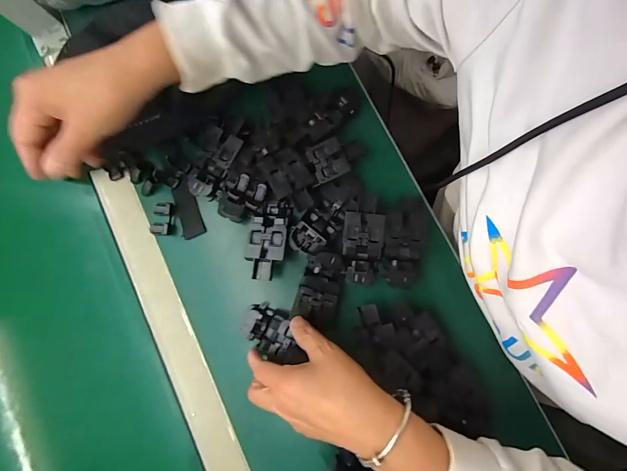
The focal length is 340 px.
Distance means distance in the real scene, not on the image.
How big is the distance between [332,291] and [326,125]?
0.18 m

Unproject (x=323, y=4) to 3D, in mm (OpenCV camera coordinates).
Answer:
(9, -194, 270)

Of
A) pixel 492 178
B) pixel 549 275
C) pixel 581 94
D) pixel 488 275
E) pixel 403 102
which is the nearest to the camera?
pixel 581 94

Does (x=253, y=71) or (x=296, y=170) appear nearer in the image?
(x=253, y=71)

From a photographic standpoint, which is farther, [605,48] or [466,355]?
[466,355]

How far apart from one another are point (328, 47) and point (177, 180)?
0.744ft

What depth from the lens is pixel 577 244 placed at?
192mm

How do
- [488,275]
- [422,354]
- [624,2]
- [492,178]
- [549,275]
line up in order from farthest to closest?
[422,354], [488,275], [492,178], [549,275], [624,2]

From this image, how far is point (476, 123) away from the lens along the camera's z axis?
0.25m

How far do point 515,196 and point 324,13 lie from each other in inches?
8.52

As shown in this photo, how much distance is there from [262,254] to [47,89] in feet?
0.73

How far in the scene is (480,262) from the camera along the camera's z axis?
0.29 m

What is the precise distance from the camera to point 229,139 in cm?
38.3

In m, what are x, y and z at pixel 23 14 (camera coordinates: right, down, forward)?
(-0.340, -0.262, 0.410)

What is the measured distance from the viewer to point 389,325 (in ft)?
1.15

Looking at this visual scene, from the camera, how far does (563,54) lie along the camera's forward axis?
0.18 metres

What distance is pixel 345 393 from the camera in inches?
10.94

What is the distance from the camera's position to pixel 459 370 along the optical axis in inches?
13.63

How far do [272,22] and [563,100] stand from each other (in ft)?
0.74

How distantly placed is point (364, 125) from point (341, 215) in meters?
0.11

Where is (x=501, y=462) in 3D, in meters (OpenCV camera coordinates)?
(0.145, 0.172, 0.261)

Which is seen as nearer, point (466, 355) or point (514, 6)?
point (514, 6)

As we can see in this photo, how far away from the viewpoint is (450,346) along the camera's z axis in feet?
1.15
